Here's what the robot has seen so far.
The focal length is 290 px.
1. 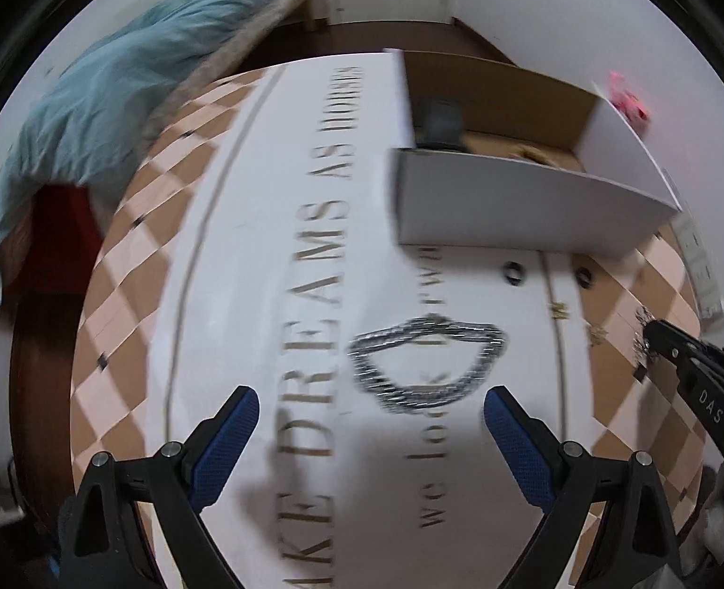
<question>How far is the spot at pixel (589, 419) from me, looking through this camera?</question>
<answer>4.6 inches.</answer>
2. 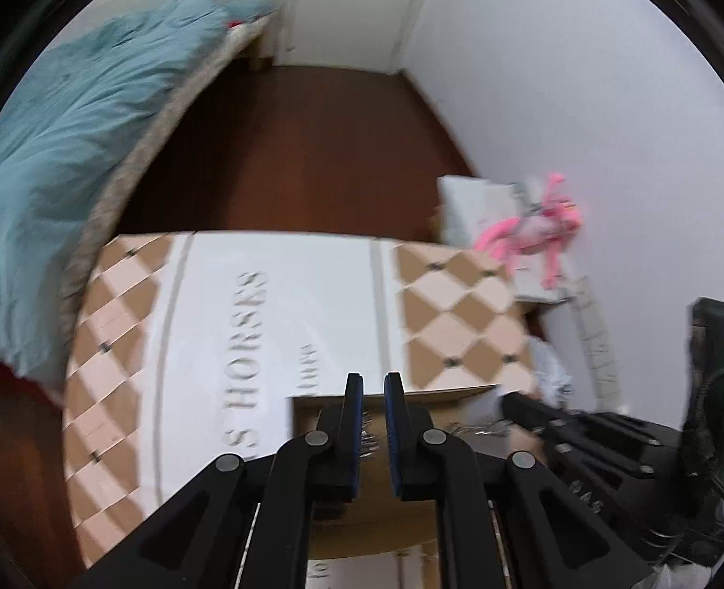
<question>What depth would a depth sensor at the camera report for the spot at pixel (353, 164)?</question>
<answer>43.9 inches.</answer>
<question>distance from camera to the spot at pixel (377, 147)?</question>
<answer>47.7 inches.</answer>
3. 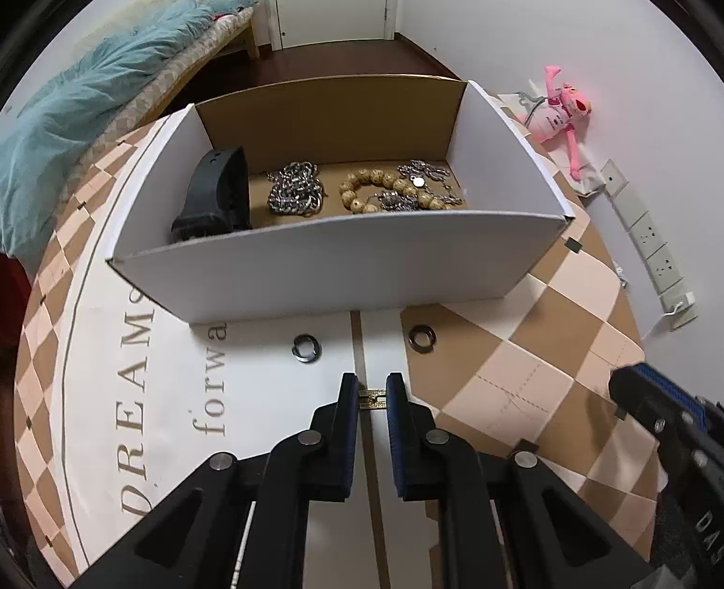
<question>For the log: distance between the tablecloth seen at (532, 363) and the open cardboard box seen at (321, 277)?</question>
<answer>4.6 inches.</answer>
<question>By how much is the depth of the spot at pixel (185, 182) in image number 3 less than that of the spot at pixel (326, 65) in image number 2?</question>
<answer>60.5 inches.</answer>
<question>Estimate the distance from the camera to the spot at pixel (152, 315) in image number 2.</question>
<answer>9.8 inches.</answer>
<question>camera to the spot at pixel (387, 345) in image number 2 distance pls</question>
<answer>11.5 inches.</answer>
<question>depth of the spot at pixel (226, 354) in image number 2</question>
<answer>9.9 inches.</answer>
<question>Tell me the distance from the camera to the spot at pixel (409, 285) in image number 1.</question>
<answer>6.1 inches.</answer>
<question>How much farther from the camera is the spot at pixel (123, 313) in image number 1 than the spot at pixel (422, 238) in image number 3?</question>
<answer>2.6 inches.</answer>
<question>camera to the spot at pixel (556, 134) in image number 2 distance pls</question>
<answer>26.1 inches.</answer>
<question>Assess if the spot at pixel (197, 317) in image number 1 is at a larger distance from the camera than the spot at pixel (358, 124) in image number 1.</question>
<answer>No.</answer>
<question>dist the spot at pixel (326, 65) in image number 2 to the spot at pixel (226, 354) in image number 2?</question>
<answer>89.9 inches.</answer>
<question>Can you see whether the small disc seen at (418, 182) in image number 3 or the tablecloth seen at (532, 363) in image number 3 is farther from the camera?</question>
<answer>The small disc.</answer>
